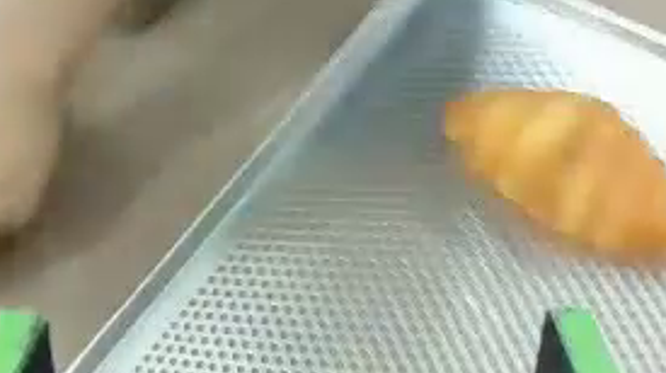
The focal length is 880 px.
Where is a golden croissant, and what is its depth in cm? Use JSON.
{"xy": [558, 153], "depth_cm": 40.3}
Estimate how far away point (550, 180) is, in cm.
40.4
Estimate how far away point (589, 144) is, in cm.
40.1
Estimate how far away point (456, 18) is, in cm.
52.5
